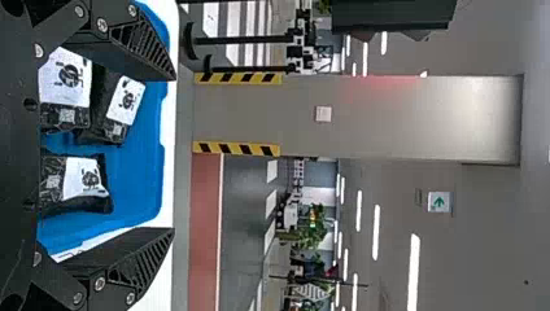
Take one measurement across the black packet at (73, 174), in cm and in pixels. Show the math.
Actual span ≈ 7.3 cm
Edges: (72, 155), (76, 209)
Span in the image = √((76 - 72)² + (209 - 155)²) = 54 px
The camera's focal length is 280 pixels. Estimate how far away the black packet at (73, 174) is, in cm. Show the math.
Distance from the camera = focal length · actual span / span in the image = 280 · 7.3 / 54 = 37.9 cm
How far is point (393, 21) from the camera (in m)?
1.694
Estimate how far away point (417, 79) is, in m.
2.275
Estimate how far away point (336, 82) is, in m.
2.360
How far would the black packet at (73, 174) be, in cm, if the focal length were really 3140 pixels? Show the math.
Distance from the camera = focal length · actual span / span in the image = 3140 · 7.3 / 54 = 424.5 cm
